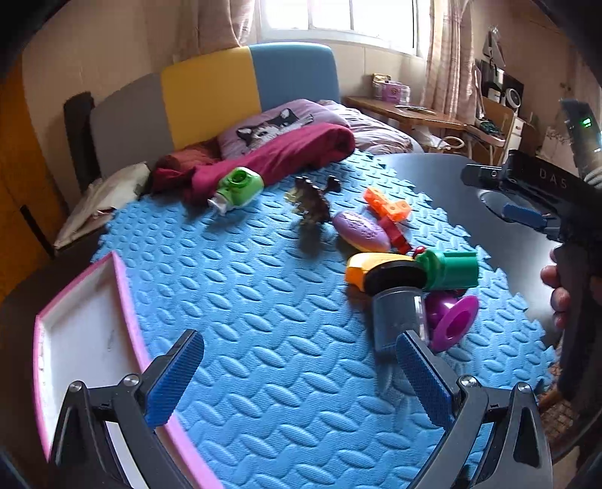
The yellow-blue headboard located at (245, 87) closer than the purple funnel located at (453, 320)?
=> No.
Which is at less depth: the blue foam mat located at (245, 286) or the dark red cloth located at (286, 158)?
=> The blue foam mat.
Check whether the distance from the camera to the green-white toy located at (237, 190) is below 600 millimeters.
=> Yes.
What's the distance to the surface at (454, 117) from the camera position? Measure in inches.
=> Roughly 42.9 inches.
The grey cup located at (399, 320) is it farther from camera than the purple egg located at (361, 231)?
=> No.
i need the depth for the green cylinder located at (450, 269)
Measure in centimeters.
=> Roughly 16.1 centimeters.
